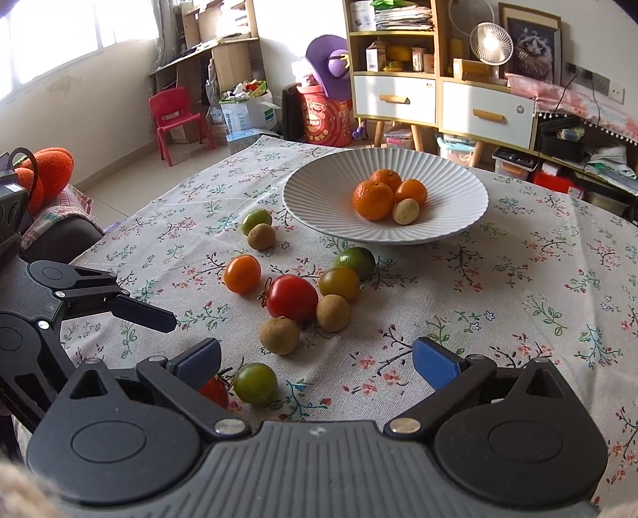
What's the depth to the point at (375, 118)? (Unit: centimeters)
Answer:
113.0 centimetres
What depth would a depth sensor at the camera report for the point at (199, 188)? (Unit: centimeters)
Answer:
43.8 centimetres
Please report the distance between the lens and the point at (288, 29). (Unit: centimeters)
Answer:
128.2 centimetres
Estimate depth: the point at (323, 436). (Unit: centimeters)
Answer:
5.5 centimetres
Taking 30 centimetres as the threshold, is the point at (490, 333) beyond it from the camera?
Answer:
no
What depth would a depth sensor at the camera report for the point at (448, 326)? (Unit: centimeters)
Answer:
19.1 centimetres
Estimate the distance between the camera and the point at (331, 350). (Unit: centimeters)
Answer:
19.4 centimetres
